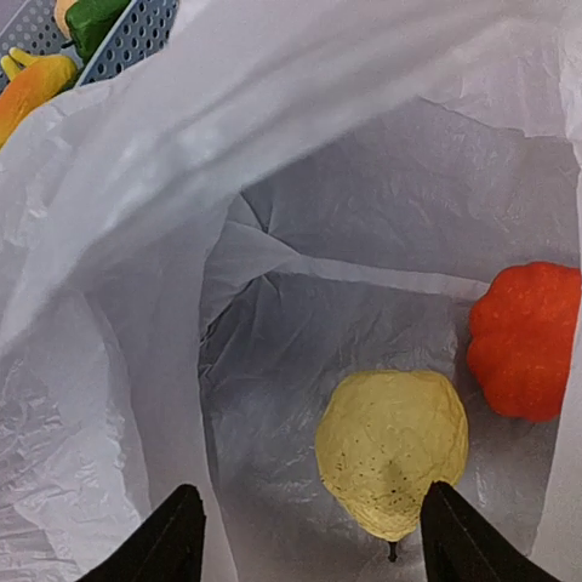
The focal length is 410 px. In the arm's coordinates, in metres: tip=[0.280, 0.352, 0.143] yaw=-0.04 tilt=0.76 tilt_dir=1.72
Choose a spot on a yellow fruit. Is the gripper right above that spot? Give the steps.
Yellow fruit: pixel (393, 451)
Where the gripper would land: (341, 477)
Error right in the image ≈ 0.022 m
Error up in the image ≈ 0.011 m
Image right, in the arm's axes = (cos(yaw), sin(yaw)) = (cos(-0.04), sin(-0.04)) = (0.999, -0.040)
Image up, in the arm's axes = (-sin(yaw), cos(yaw)) = (0.040, 0.999)
Move = error right × image right + error up × image up = 0.022 × (0.999, -0.040) + 0.011 × (0.040, 0.999) = (0.022, 0.010) m
Target = tip + move = (0.280, 0.352) + (0.022, 0.010) = (0.302, 0.362) m
Length of the move = √(0.022² + 0.010²) = 0.024 m
Lined up (within 0.02 m)? 0.024 ≥ 0.02, so no
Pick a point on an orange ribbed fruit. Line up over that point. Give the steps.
Orange ribbed fruit: pixel (526, 340)
Where the gripper would land: (341, 477)
Error right in the image ≈ 0.087 m
Error up in the image ≈ 0.054 m
Image right, in the arm's axes = (cos(yaw), sin(yaw)) = (cos(-0.04), sin(-0.04)) = (0.999, -0.040)
Image up, in the arm's axes = (-sin(yaw), cos(yaw)) = (0.040, 0.999)
Move = error right × image right + error up × image up = 0.087 × (0.999, -0.040) + 0.054 × (0.040, 0.999) = (0.089, 0.050) m
Target = tip + move = (0.280, 0.352) + (0.089, 0.050) = (0.369, 0.402) m
Length of the move = √(0.089² + 0.050²) = 0.102 m
Lined up before moving (within 0.02 m)? 0.102 ≥ 0.02, so no
